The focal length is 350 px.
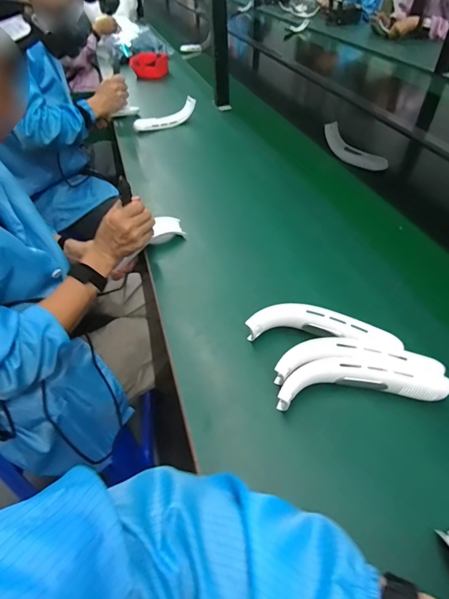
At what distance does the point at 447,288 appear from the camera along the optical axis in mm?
773

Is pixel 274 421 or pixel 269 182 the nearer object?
pixel 274 421

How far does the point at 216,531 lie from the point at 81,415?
51.6cm

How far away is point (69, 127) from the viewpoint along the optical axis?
3.388ft

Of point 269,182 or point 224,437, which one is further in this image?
point 269,182

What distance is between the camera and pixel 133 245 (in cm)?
59.7

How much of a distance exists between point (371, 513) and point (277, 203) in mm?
691

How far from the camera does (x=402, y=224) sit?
2.736 feet

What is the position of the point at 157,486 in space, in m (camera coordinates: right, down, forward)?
(-0.052, 0.144, 0.270)

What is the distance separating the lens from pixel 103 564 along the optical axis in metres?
0.197

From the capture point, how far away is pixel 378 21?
76.10 inches

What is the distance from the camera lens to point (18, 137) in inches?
38.15

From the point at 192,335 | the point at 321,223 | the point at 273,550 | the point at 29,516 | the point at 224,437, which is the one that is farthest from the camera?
the point at 321,223

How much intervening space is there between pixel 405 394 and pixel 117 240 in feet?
1.572

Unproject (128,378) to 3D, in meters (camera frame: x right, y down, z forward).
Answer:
(-0.212, 0.173, 0.773)

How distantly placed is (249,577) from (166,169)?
88.9 centimetres

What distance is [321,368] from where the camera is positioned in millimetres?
423

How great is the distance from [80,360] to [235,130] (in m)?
0.840

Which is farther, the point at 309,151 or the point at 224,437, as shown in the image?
the point at 309,151

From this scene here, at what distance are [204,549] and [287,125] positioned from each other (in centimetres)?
110.3

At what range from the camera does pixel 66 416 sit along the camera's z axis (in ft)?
2.135

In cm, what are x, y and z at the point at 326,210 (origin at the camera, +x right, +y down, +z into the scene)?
(26.6, -23.2, 91.2)

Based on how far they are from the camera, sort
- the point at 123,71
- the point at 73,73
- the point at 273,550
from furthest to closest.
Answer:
the point at 73,73
the point at 123,71
the point at 273,550
